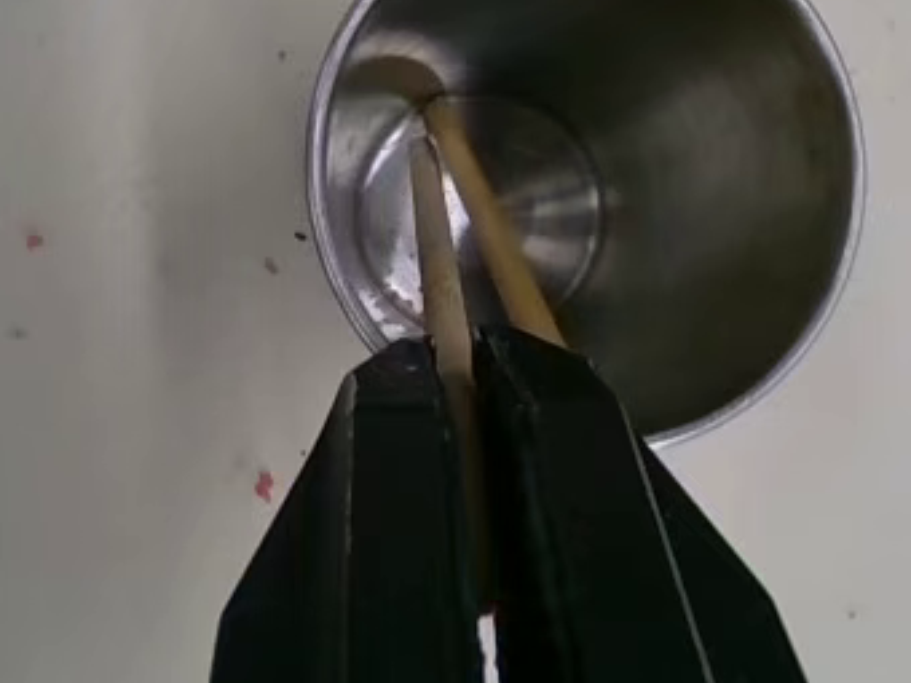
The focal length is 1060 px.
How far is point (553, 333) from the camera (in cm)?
12.2
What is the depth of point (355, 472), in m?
0.071
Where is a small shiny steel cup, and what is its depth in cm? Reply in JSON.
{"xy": [730, 84], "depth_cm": 15.9}
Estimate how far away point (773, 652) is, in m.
0.062
